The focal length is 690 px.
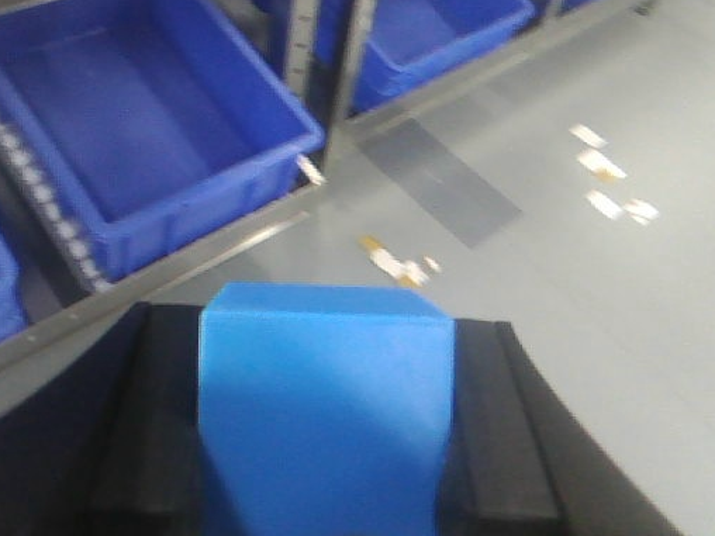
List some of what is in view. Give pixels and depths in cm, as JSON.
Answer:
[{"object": "blue block", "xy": [324, 397], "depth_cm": 10.1}]

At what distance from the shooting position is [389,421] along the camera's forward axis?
103mm

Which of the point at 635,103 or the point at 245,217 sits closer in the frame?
the point at 245,217

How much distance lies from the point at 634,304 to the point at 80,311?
1.01 metres

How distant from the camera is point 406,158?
1.49m

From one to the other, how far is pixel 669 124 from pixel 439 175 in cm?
63.9

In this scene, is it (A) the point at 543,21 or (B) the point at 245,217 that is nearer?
(B) the point at 245,217

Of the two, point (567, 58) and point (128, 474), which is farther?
point (567, 58)

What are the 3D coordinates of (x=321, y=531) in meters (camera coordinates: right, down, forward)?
(-0.006, 0.039, 0.109)

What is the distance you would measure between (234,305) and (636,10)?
216.8 cm

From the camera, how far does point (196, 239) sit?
106.2cm

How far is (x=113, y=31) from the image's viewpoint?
46.12 inches

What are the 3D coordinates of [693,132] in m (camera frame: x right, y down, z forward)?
(0.804, -0.328, 1.730)

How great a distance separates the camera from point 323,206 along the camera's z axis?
1337 mm

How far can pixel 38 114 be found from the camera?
1068 millimetres

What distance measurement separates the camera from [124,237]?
0.89 m

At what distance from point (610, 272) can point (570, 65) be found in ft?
2.14

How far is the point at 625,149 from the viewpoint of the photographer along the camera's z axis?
5.442 feet
